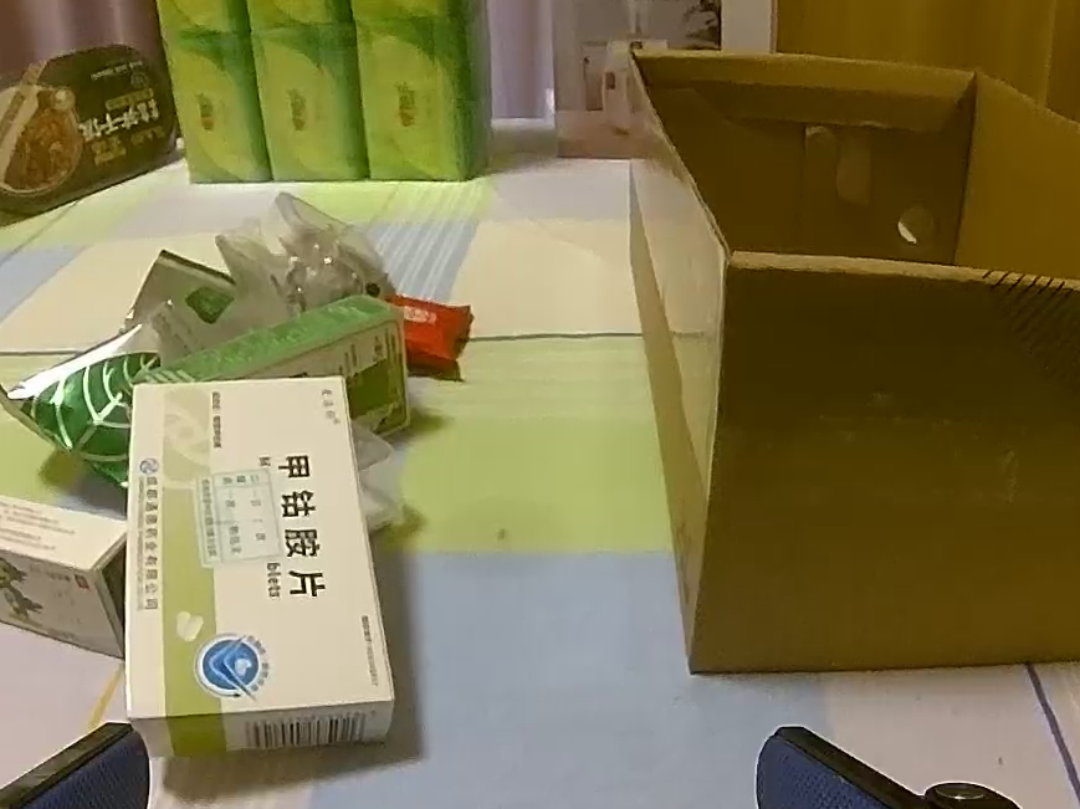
Measure the width of the large white medicine box located at (259, 566) from the image. Measure in inches.
=> 2.7 inches
Which sits closer to the camera, the large white medicine box located at (259, 566) or the green leaf-print pouch located at (91, 404), in this frame?
=> the large white medicine box
Work out how far the open cardboard box located at (967, 423) is from the camera's viewpoint. Measure in inches.
=> 8.1 inches
